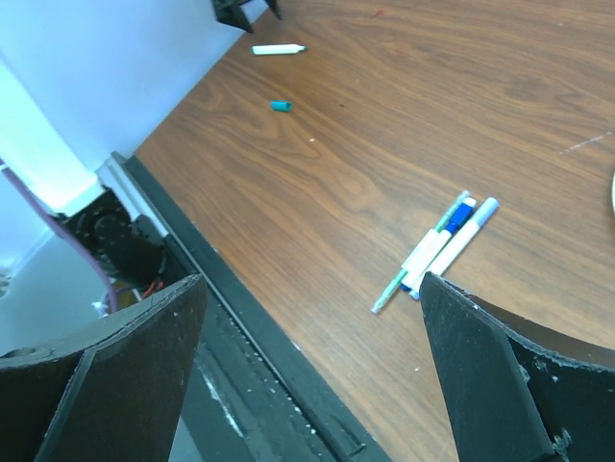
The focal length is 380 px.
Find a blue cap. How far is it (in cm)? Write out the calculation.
Position in the image: (490, 206)
Opposite edges: (476, 222), (496, 199)
Size in pixels = √((496 - 476)² + (222 - 199)²) = 30 px
Actual size ≈ 3.0 cm
Distance = focal length × actual size / size in pixels = 380 × 3.0 / 30 = 38.0 cm
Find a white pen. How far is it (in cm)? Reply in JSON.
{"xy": [293, 48], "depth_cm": 58.9}
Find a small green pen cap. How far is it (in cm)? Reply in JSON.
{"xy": [284, 106], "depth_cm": 54.1}
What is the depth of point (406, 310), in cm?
36.3
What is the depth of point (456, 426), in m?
0.111
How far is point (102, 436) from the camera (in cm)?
7.8
